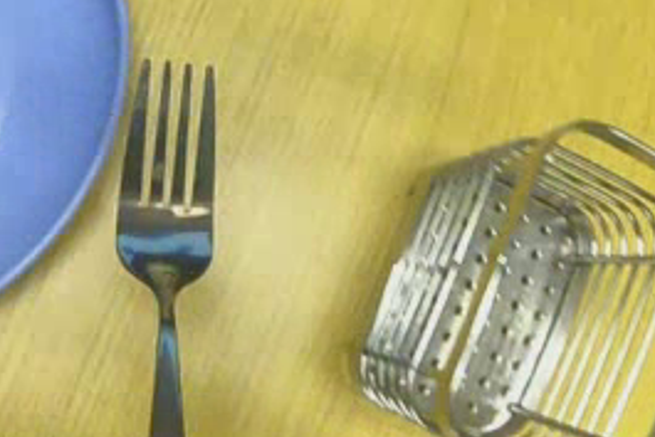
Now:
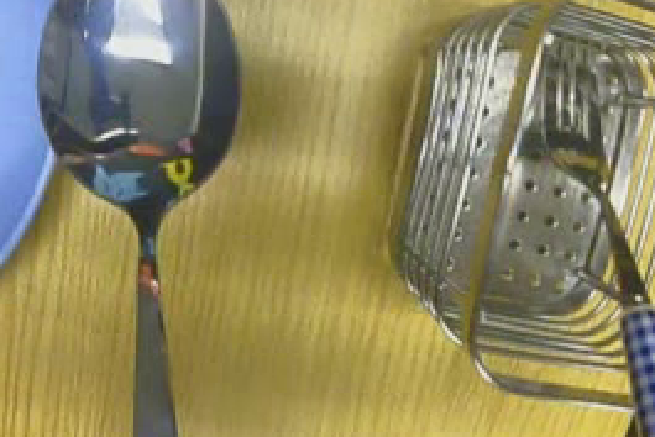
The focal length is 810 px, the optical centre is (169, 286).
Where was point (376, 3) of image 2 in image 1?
[380, 141]
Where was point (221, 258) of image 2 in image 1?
[196, 338]
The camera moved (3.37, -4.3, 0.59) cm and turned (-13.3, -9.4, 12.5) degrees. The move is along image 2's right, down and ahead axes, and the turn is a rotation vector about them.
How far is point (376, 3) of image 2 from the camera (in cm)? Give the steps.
In image 1: (380, 141)
Lens distortion: too large to triangulate
Depth by eye ≈ 24.9 cm
